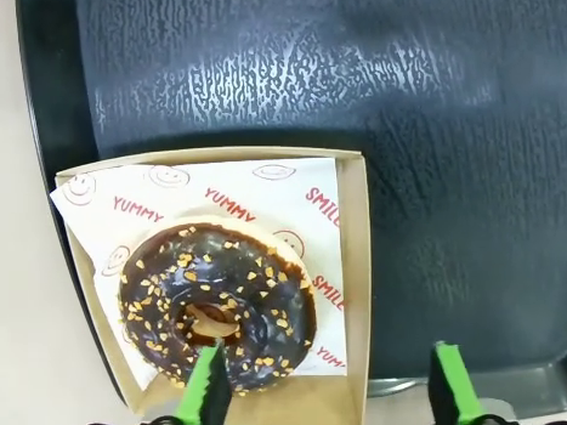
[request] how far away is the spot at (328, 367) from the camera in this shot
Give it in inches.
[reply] 8.3
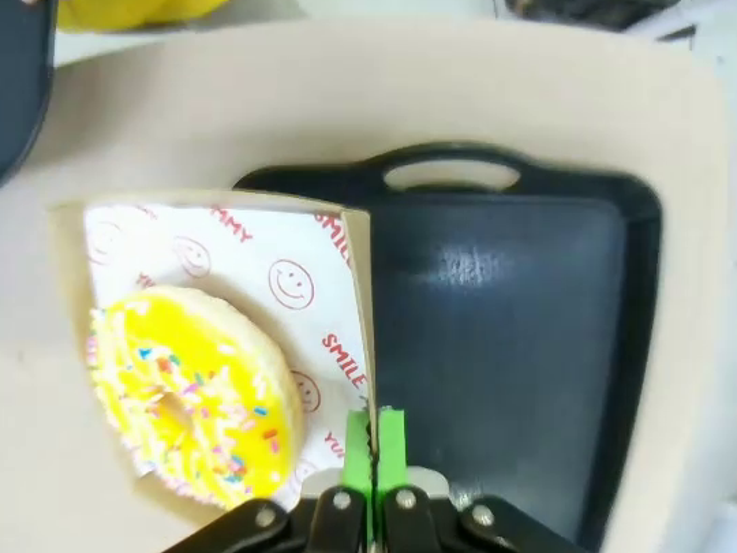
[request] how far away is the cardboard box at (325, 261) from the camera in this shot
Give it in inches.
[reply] 5.4
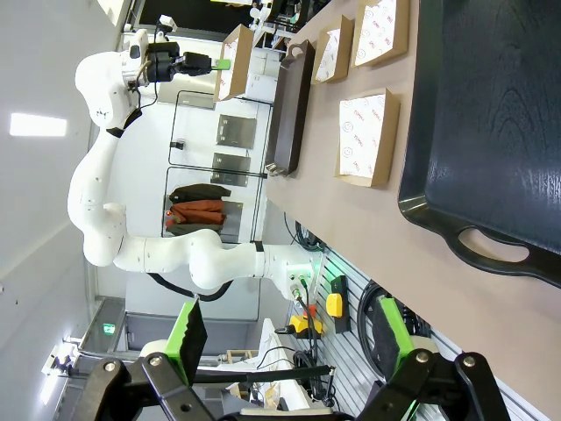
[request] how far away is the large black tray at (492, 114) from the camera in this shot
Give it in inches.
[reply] 10.2
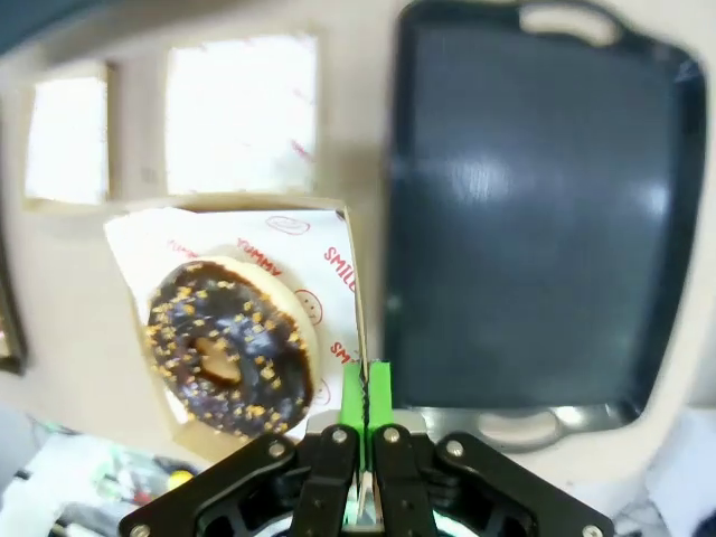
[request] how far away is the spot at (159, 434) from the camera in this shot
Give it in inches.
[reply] 17.7
